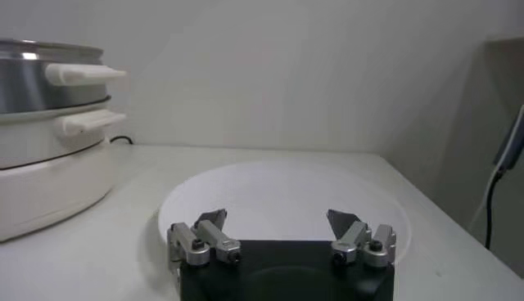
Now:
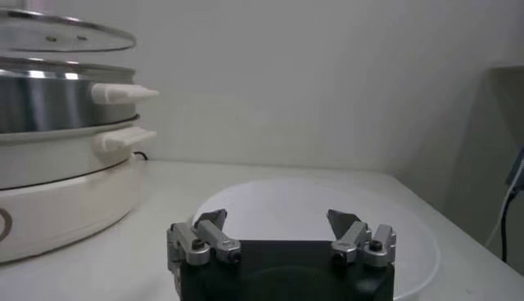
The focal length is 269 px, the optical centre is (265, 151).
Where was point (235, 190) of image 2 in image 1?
[212, 173]
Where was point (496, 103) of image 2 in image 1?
[490, 80]
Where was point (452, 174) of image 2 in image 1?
[443, 154]
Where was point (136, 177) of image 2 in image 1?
[109, 161]
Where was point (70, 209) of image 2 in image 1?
[33, 196]
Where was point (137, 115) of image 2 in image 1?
[109, 97]
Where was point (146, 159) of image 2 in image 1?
[130, 144]
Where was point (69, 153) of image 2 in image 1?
[26, 138]
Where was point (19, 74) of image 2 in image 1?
out of view
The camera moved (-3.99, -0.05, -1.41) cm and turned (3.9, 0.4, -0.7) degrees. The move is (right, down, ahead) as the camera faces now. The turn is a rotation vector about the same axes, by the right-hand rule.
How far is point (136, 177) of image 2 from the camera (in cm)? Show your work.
In image 1: (109, 161)
Lens distortion: small
Without the rotation = (109, 161) rotated by (-3.9, -0.4, 0.7) degrees = (106, 178)
Shift in x = 106 - 136 = -30 px
Pixels from centre = 106 - 265 = -159 px
Depth = (focal length * move right - pixels from centre * move ahead) / shift = (269 * (-3.99) - (-159) * (-1.41)) / (-30) = (-1073.31 - 224.19) / (-30) = -1297.5 / (-30) = 43.2 cm
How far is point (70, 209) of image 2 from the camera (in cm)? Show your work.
In image 1: (33, 196)
Lens distortion: small
Without the rotation = (33, 196) rotated by (-3.9, -0.4, 0.7) degrees = (26, 212)
Shift in x = 26 - 70 = -44 px
Pixels from centre = 26 - 265 = -239 px
Depth = (focal length * move right - pixels from centre * move ahead) / shift = (269 * (-3.99) - (-239) * (-1.41)) / (-44) = (-1073.31 - 336.99) / (-44) = -1410.3 / (-44) = 32.1 cm
